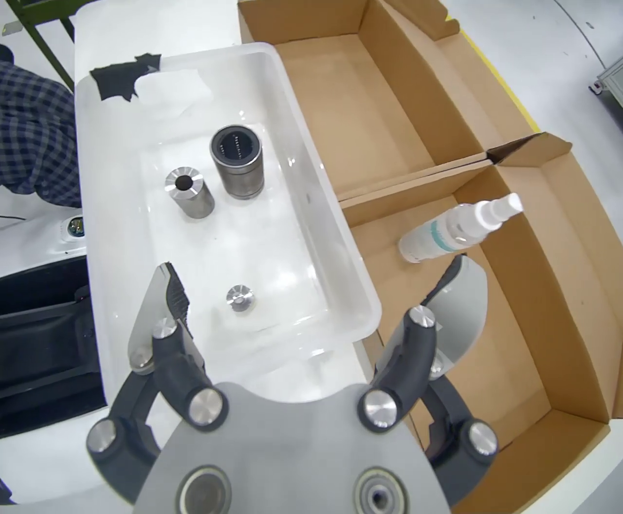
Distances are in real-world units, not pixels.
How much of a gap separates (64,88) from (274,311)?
0.660m

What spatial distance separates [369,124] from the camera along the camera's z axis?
332mm

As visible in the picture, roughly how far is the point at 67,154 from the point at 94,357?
433mm

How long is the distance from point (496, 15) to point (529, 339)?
2.745 metres

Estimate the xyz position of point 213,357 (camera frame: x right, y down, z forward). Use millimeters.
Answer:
(-94, 115, 239)

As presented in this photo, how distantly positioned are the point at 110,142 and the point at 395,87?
39.1 centimetres

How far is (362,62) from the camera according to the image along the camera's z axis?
0.365 meters

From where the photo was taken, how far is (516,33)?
5.254ft

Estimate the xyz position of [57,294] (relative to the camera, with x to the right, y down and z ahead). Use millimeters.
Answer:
(-592, 115, 527)

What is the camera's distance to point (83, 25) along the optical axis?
0.344 m

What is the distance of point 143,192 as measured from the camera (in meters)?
0.274

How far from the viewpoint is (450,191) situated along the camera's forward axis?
0.982ft

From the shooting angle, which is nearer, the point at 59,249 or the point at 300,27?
the point at 300,27

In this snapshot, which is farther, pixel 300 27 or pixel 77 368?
pixel 77 368

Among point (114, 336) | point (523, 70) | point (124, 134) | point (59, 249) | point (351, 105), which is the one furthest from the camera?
point (523, 70)

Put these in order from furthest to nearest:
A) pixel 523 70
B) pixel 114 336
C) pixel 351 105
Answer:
pixel 523 70 → pixel 351 105 → pixel 114 336

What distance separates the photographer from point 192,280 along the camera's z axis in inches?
10.08

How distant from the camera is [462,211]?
7.64 inches

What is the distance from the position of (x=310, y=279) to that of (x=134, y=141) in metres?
0.272

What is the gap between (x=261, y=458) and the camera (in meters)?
0.048

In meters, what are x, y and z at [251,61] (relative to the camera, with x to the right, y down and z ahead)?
(-0.053, -0.191, 0.233)

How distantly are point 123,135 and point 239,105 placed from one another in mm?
139
